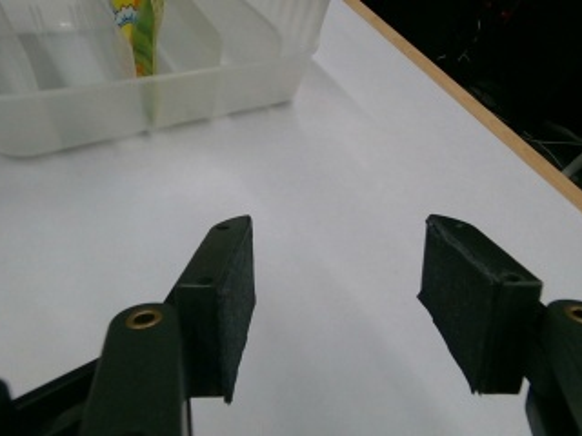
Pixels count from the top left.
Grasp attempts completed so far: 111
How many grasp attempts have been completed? 111 grasp attempts
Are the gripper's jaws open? Yes, the gripper's jaws are open.
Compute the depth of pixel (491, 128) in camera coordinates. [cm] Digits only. 41.7
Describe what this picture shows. A black two-jawed gripper is open above a white surface, with a translucent plastic bin holding a colorful green and yellow item behind it.
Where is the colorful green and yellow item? In the translucent plastic container
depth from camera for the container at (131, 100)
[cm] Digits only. 23.1
